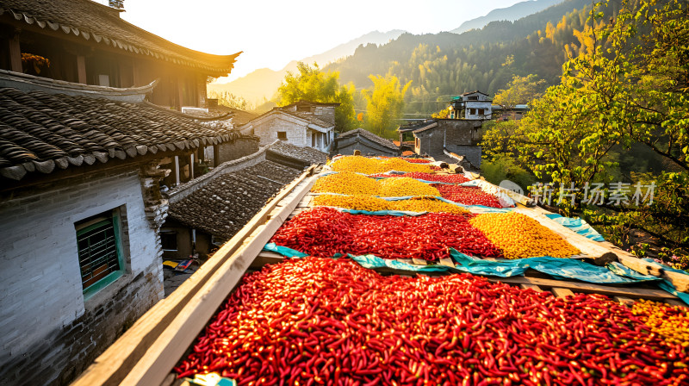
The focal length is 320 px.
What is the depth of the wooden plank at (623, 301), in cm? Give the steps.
Edges: (613, 297), (634, 303)
Physical size ≈ 21.5 cm
Size in pixels = sqrt((634 - 613)^2 + (303 - 297)^2) = 22 px
Depth = focal length * physical size / size in pixels = 320 * 21.5 / 22 = 312.7 cm
